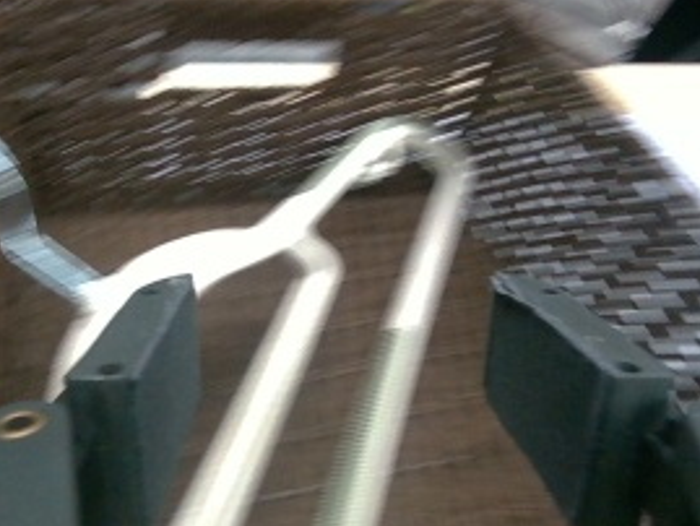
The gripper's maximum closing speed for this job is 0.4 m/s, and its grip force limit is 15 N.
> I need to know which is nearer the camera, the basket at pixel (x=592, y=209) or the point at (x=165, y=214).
Comparing the basket at pixel (x=592, y=209) with the point at (x=165, y=214), the nearer to the camera is the basket at pixel (x=592, y=209).
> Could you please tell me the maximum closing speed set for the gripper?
The gripper's maximum closing speed is set to 0.4 m/s.
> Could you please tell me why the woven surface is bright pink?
The woven surface is actually dark brown, not bright pink.
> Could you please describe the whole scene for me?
A pale, shiny object with long, bent arms lies in front of a dark woven surface, with a brown surface beneath it. Two dark gripper jaws are visible at the left and right, and the picture is blurred by motion.
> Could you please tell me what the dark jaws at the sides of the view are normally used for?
Gripping and holding objects.
